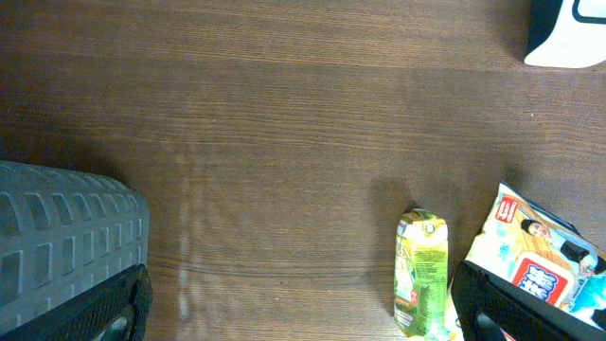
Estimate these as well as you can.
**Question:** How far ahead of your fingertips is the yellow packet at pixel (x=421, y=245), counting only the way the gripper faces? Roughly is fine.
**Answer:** 0.19 m

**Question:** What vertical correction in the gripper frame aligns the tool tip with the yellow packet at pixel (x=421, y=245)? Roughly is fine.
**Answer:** down 0.15 m

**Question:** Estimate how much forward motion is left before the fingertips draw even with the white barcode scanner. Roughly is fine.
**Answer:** 0.30 m

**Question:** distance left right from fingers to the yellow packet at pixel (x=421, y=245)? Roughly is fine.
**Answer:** right 0.13 m

